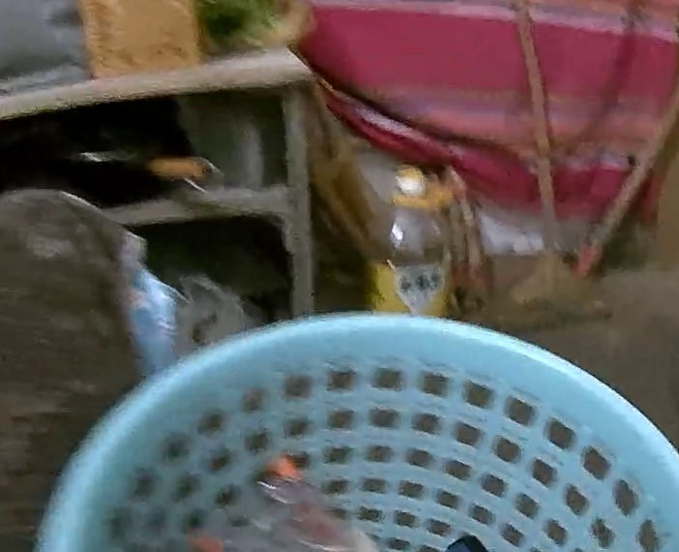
what is distance of point x=447, y=264 to the camera
I need it in millimeters. A rough figure will do.
1124 mm or so.
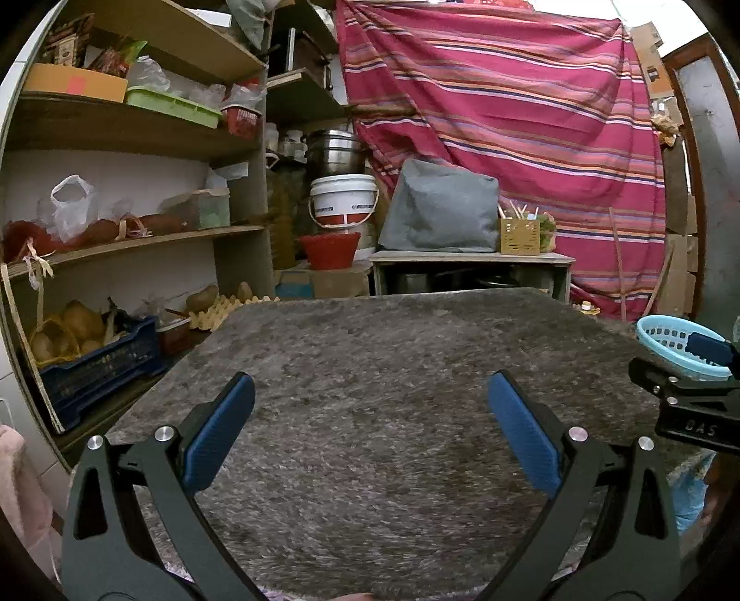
what is distance of point x=295, y=243 to the camera
I need it in millimeters. A rough figure will do.
1216 mm or so.
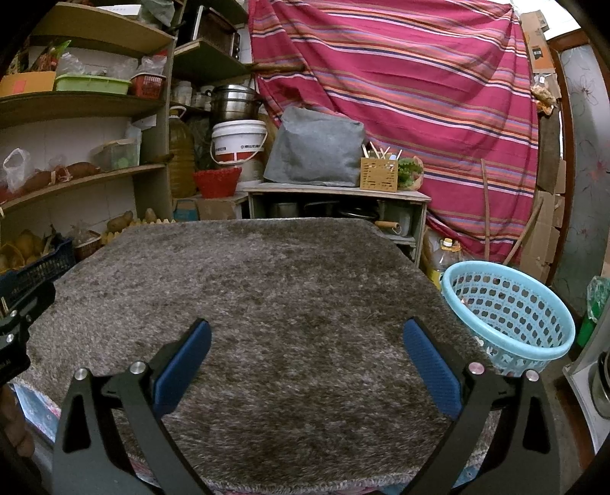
what is distance of point x=485, y=196 to the camera
I need it in millimeters. A rough figure will do.
1095 mm or so.
